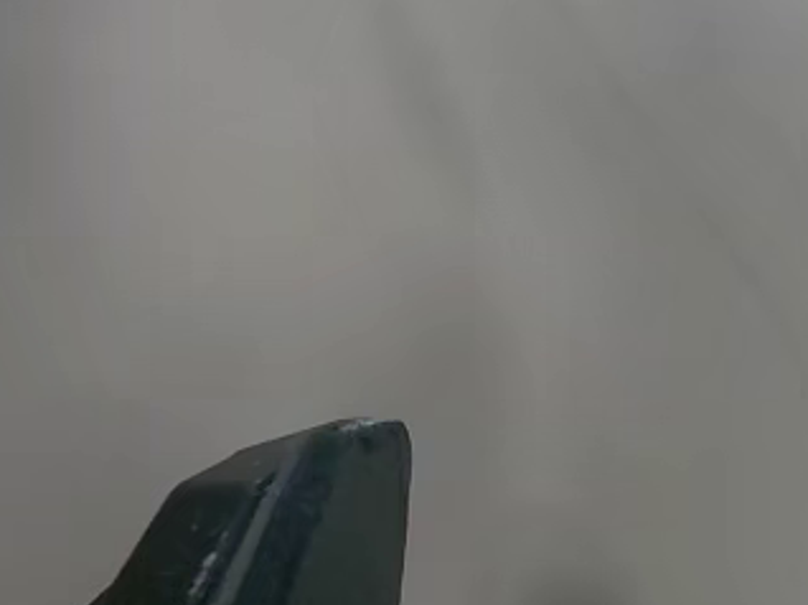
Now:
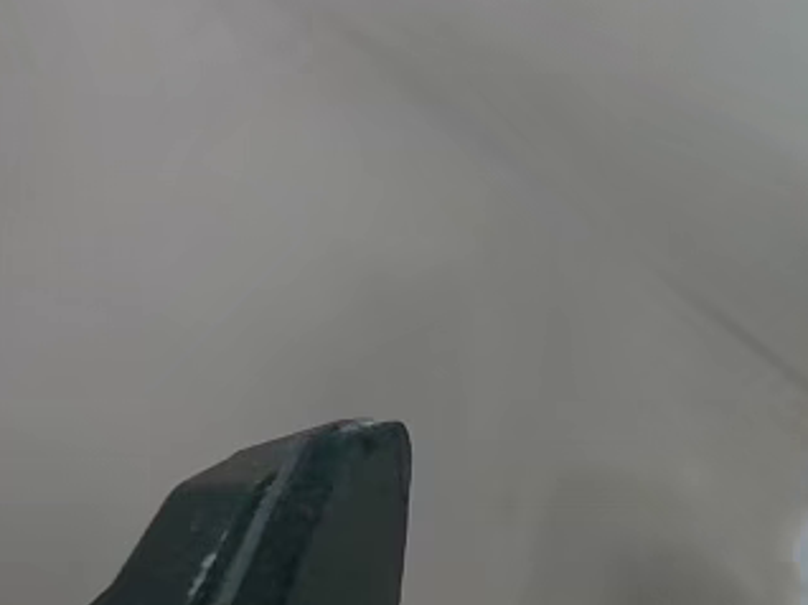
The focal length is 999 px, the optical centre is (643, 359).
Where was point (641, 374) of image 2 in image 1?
out of view
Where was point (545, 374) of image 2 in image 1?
out of view
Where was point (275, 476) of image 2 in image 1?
on the gripper
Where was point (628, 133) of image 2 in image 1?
out of view
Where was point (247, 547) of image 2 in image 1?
on the gripper
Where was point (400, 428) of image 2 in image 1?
on the gripper
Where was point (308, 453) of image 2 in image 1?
on the gripper
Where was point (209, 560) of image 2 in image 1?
on the gripper
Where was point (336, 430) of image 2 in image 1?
on the gripper
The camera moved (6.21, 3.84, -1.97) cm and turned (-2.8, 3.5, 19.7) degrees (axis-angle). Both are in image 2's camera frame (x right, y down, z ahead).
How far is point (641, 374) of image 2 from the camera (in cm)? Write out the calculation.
Same point in image 1: out of view, so can't triangulate
Depth by eye ≈ 15.0 cm
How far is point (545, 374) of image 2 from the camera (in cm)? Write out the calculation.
Same point in image 1: out of view, so can't triangulate
Depth by eye ≈ 14.7 cm
